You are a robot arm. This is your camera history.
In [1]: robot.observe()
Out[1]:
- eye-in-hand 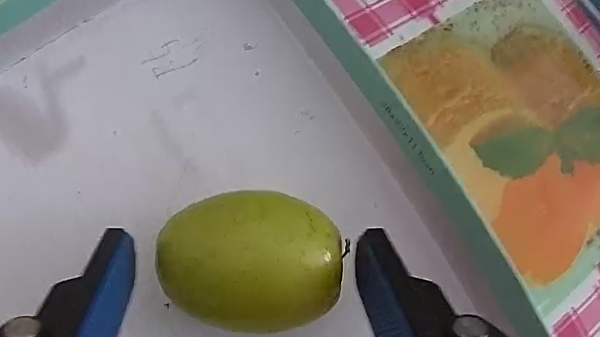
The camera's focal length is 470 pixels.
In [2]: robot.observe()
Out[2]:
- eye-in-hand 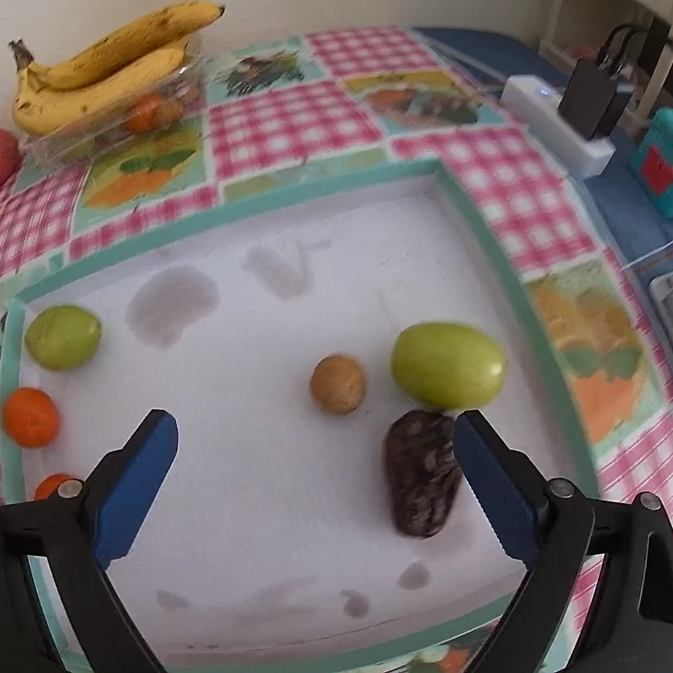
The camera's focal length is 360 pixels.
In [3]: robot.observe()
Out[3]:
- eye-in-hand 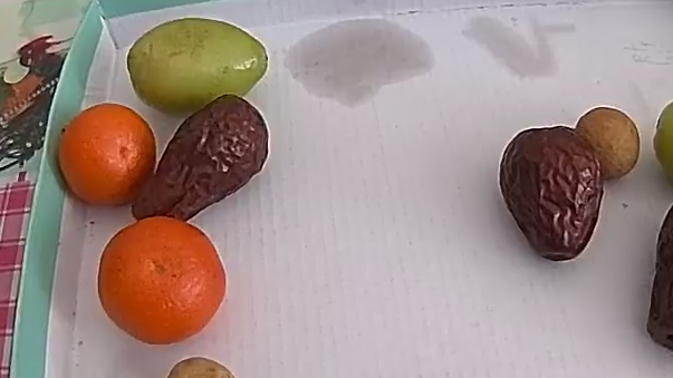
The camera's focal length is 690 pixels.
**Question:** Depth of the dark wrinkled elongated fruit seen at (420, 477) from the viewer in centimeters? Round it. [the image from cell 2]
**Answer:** 12 cm.

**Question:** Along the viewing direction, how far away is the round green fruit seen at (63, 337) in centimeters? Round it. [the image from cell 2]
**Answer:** 15 cm.

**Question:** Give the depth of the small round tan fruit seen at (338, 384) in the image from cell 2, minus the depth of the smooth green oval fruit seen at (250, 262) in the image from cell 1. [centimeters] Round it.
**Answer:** 4 cm.

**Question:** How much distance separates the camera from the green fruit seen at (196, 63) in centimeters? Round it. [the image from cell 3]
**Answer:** 24 cm.

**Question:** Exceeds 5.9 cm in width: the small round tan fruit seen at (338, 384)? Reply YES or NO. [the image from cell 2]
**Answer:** NO.

